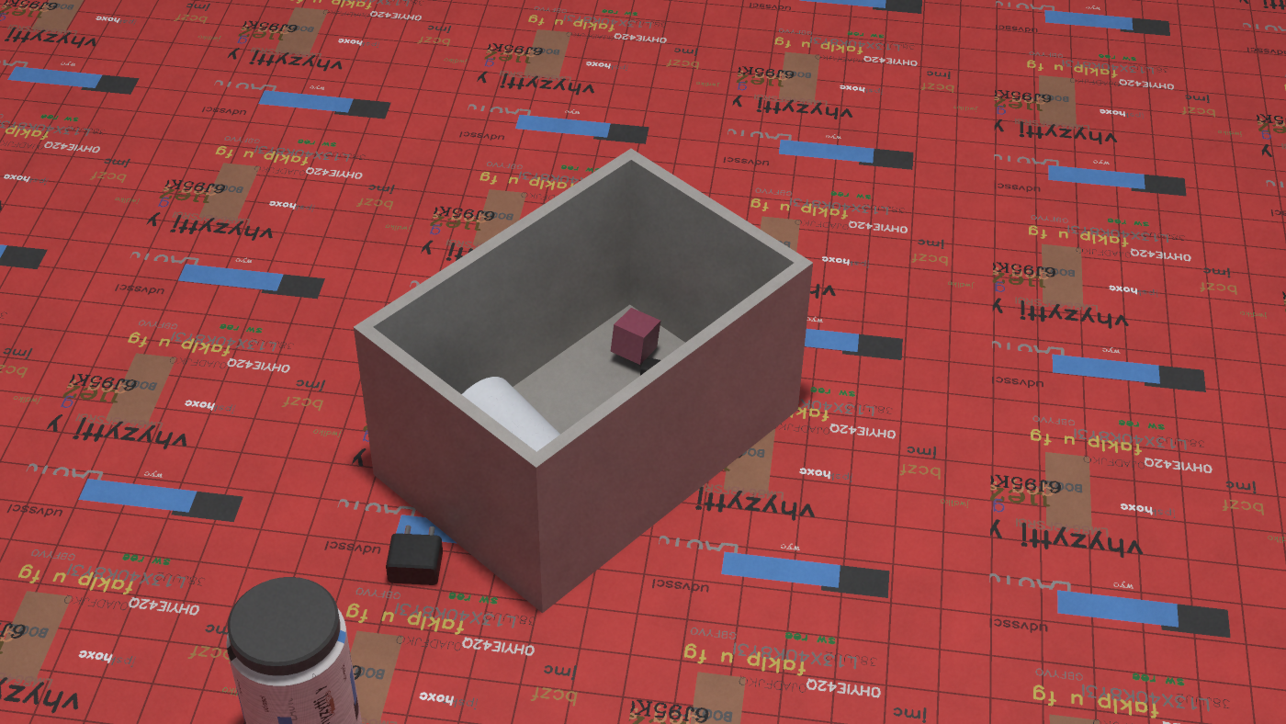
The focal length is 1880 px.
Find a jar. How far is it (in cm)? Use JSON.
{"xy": [291, 655], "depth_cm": 124.2}
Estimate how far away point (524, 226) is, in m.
1.50
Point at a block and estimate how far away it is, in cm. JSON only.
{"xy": [635, 335], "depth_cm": 159.4}
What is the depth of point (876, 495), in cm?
153.1
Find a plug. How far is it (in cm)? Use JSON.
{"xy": [414, 558], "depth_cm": 145.0}
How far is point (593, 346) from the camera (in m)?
1.64
